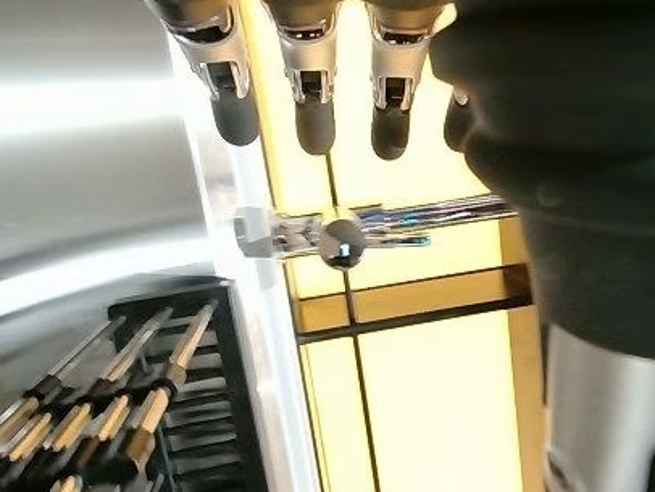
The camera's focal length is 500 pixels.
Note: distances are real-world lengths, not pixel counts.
Distance of the point at <31, 142> relative to the point at <431, 7>?
The distance is about 38.4 centimetres.
Length of the straight line joining the point at <570, 402> and the point at <609, 434>?
Roughly 0.6 centimetres in a straight line.
How far into the scene is the point at <431, 7>, counting from the camera?
Estimated at 10.9 centimetres.
How far off is the point at <58, 192> from the point at <29, 194>?
They're about 2.1 centimetres apart.
The point at <609, 434> — depth?
Somewhere near 6.7 centimetres.
Give me the depth of the point at <60, 175>.
That's 40.6 centimetres.
From the camera's point of view, is the point at <31, 142> more than 80 centimetres away?
No
